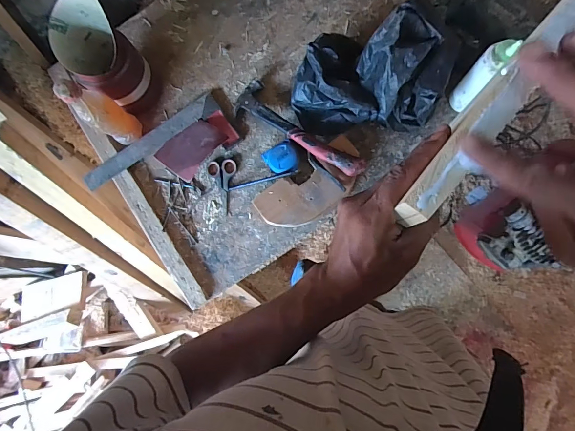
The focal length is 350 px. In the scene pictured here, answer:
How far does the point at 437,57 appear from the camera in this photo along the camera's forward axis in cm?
56.1

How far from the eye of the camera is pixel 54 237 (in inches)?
34.03

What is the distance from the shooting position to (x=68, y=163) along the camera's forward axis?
88.9cm

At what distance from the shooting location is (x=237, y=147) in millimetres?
696

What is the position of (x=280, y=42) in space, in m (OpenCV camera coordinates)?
(-0.014, -0.351, 0.714)

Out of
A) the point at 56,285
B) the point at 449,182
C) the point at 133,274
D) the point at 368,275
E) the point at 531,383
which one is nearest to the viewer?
the point at 449,182

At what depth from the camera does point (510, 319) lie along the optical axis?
4.507 feet

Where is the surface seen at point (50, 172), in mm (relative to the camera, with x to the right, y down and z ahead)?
(-520, -94, 761)

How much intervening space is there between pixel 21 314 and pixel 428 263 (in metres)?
1.516

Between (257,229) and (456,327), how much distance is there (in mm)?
1072

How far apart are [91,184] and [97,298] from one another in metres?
0.685

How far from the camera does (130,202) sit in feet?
2.229

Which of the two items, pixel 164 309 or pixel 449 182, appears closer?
pixel 449 182

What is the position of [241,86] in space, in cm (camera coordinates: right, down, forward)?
(-9.4, -26.0, 70.7)

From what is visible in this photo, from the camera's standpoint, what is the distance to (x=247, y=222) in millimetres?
680

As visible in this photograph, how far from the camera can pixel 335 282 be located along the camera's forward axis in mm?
329

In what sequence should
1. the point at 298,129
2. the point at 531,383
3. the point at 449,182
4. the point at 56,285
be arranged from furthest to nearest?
the point at 531,383 → the point at 56,285 → the point at 298,129 → the point at 449,182

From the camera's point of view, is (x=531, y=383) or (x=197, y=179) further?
(x=531, y=383)

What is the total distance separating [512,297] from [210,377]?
1.418m

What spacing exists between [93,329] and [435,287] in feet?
4.197

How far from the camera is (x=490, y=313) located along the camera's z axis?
138.1 cm

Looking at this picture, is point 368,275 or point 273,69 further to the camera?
point 273,69

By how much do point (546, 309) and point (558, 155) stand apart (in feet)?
4.840
